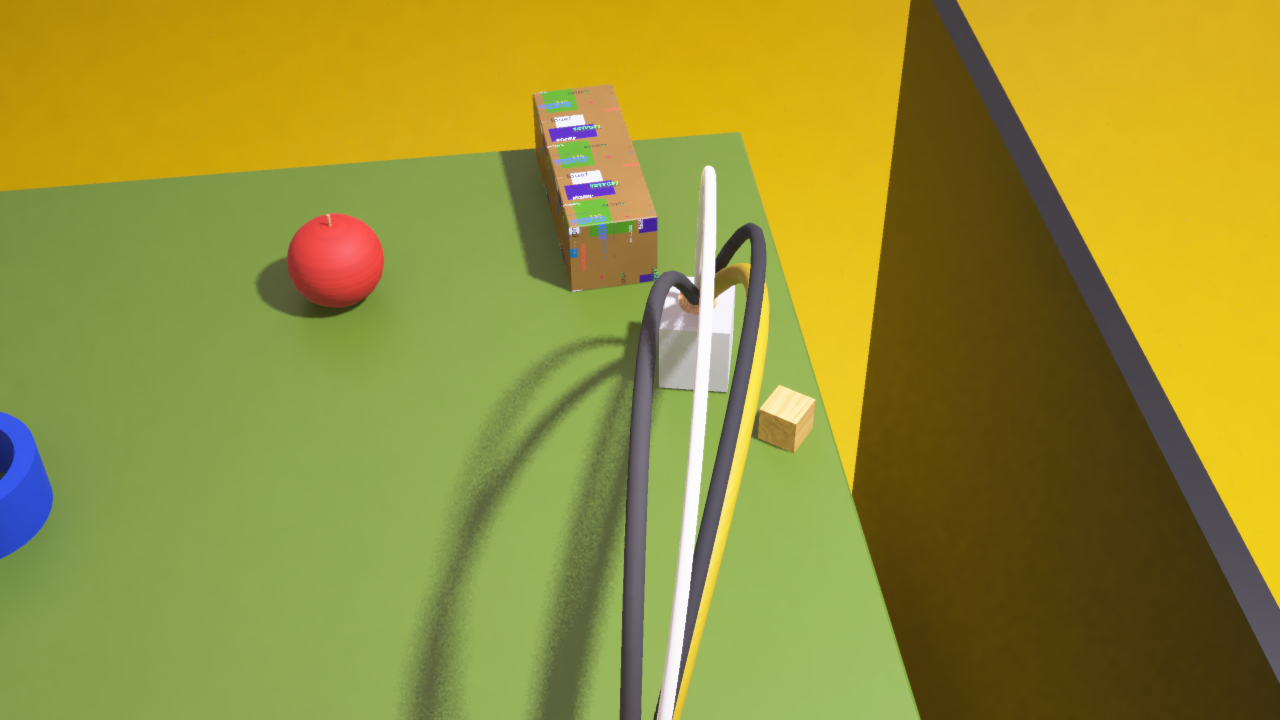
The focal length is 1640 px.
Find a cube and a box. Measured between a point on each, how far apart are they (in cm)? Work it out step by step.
Cube: pixel (786, 418), depth ≈ 114.6 cm
Box: pixel (595, 188), depth ≈ 128.6 cm
Offset in the image plane ≈ 22.3 cm
Depth offset = 128.6 − 114.6 = 14.0 cm
Total distance = √(offset in the image plane² + depth offset²) = √(22.3² + 14.0²) = 26.3 cm
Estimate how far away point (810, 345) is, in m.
2.31
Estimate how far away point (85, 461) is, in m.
1.16
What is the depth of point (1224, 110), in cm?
272.9
